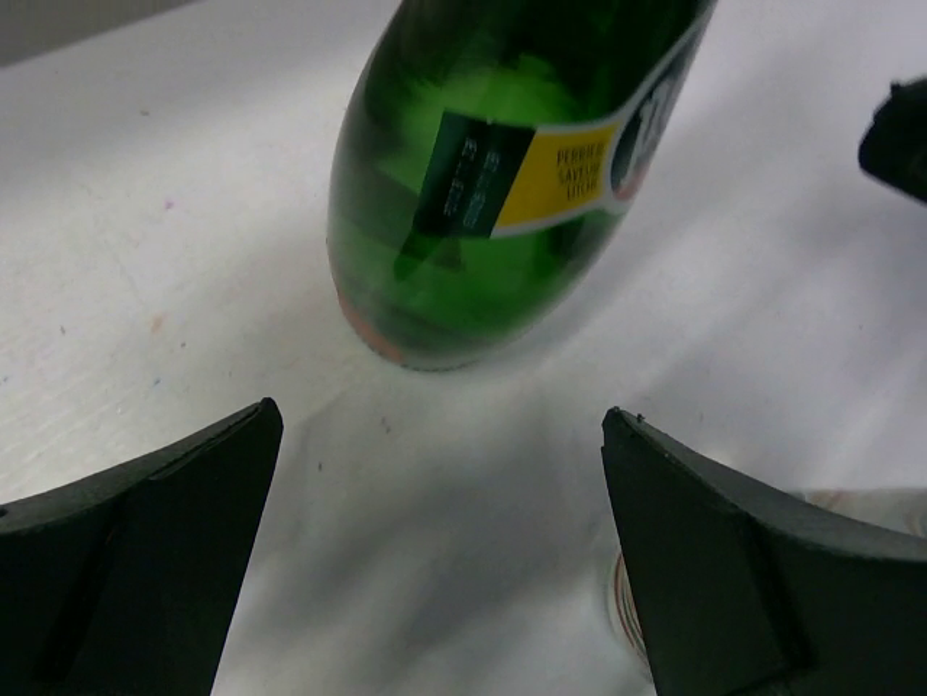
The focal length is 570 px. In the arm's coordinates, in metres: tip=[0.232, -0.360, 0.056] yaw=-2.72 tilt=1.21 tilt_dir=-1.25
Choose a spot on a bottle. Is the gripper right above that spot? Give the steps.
Bottle: at (507, 119)
Going straight down, the gripper lands at: (411, 441)
Gap right in the image ≈ -0.009 m (measured in the arm's xy plane; from this camera angle, the point appears right of the landing spot)
Gap up in the image ≈ 0.029 m
Image right, in the arm's axes = (cos(yaw), sin(yaw)) = (cos(-2.72), sin(-2.72)) = (-0.912, -0.409)
Image up, in the arm's axes = (-sin(yaw), cos(yaw)) = (0.409, -0.912)
Move = gap right × image right + gap up × image up = -0.009 × (-0.912, -0.409) + 0.029 × (0.409, -0.912) = (0.020, -0.023) m
Goal = tip + move = (0.232, -0.360) + (0.020, -0.023) = (0.252, -0.383) m
Length of the move = √(0.020² + (-0.023)²) = 0.030 m
Lined up (within 0.02 m)? 0.030 ≥ 0.02, so no
